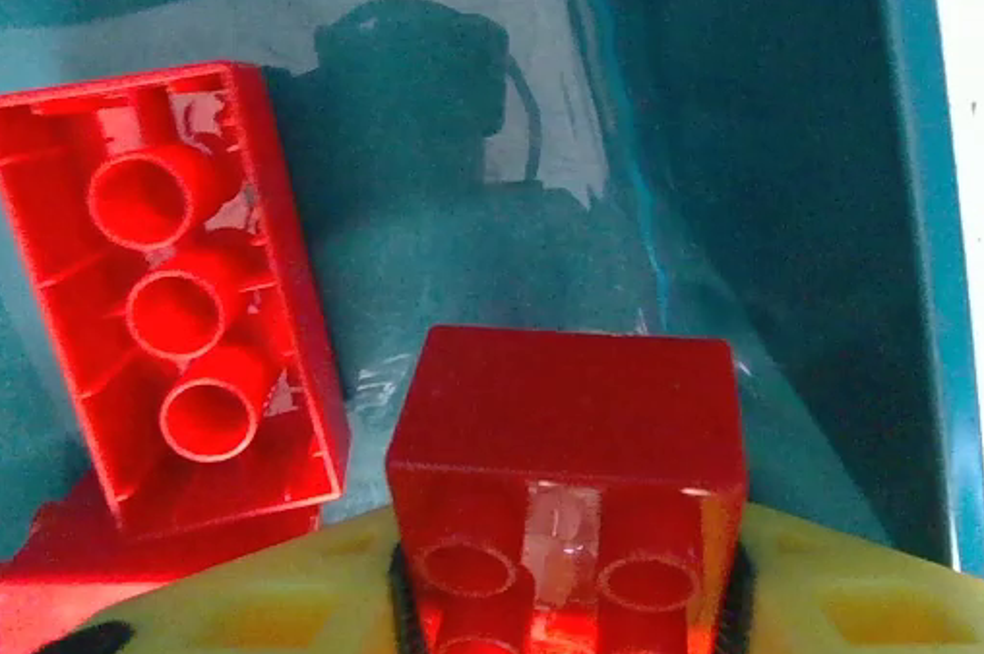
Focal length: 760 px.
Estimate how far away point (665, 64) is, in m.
0.116
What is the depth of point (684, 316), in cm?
13.3
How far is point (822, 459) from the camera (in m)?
0.105
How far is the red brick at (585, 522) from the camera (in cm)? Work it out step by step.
Real span ≈ 3.2 cm
Opposite edges: (398, 522), (740, 522)
Span in the image = 740 − 398 = 342 px
Depth = focal length × real span / span in the image = 760 × 3.2 / 342 = 7.1 cm
